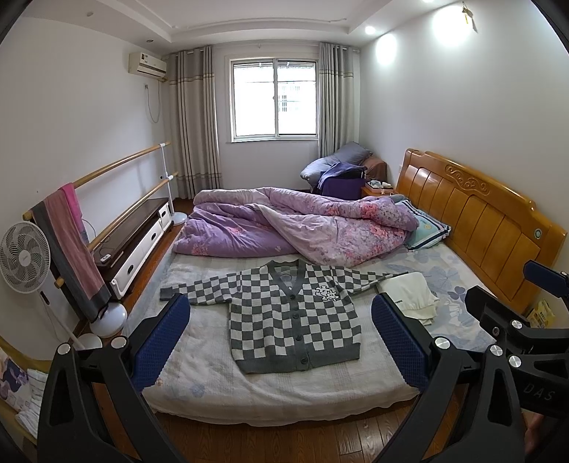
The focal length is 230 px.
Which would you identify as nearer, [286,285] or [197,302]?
[197,302]

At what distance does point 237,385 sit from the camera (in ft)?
2.198

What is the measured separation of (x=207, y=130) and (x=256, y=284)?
9.665ft

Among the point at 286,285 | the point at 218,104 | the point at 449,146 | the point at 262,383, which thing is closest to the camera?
the point at 262,383

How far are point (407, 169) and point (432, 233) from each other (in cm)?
89.4

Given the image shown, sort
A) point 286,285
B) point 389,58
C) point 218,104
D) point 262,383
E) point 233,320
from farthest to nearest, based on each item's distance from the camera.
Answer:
point 218,104 → point 389,58 → point 286,285 → point 233,320 → point 262,383

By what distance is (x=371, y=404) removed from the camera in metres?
0.667

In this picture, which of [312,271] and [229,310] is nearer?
[229,310]

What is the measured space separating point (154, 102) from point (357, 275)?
11.775ft

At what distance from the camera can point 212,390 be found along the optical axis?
641 millimetres

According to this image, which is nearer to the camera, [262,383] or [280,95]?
[262,383]

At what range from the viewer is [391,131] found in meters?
2.382

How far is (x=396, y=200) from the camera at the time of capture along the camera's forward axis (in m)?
1.925

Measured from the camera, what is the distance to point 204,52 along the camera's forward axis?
100.16 inches

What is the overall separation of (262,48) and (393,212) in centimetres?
331.3

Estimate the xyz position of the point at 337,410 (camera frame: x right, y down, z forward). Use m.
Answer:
(0.211, 0.700, 0.657)

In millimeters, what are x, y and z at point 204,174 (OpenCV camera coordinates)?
(-1340, -960, 3517)

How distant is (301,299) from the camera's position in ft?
3.494

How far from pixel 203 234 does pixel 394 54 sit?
2.862 m

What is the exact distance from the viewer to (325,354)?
787 mm

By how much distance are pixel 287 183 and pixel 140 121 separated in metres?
2.542

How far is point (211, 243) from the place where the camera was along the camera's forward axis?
1391 mm

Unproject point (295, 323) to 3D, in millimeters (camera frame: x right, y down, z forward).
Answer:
(48, 402, 932)
